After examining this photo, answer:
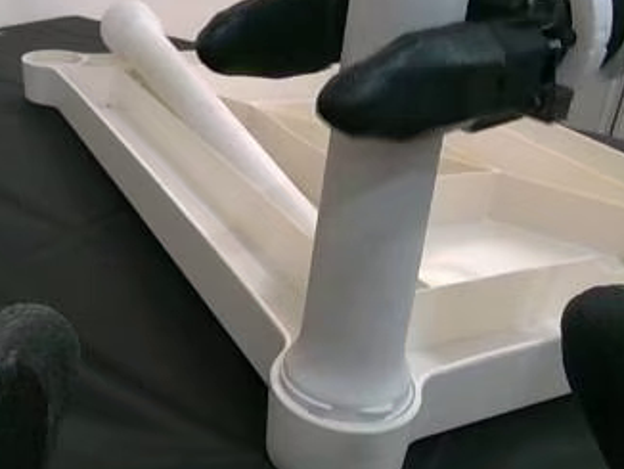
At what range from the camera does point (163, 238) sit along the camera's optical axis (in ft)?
1.321

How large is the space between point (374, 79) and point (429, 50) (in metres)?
0.018

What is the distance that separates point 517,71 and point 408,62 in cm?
3.9

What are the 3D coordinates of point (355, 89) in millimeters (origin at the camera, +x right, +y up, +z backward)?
(11, 37, -197)

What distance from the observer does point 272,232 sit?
1.331 feet

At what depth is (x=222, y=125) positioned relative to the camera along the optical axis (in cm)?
50.5

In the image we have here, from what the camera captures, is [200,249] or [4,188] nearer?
[200,249]

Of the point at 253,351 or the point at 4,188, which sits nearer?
the point at 253,351

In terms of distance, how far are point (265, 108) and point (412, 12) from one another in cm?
34.6

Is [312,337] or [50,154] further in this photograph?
[50,154]

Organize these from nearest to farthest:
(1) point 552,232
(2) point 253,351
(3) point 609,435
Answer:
(3) point 609,435 → (2) point 253,351 → (1) point 552,232

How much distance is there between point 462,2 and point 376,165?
0.053 meters

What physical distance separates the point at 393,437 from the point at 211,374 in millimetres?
89

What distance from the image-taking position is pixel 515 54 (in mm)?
219

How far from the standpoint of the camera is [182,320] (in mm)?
358

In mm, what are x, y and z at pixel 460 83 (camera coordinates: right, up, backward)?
(39, 40, -207)

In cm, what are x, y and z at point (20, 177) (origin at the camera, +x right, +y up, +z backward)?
(-18.2, 3.6, -47.6)

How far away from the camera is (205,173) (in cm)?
47.7

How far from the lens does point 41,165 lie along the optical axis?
497mm

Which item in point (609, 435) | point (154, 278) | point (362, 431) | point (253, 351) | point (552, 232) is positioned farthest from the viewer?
point (552, 232)

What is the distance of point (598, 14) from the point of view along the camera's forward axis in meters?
0.250

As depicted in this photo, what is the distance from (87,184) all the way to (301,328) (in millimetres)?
246

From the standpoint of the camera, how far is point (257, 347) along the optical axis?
315 millimetres
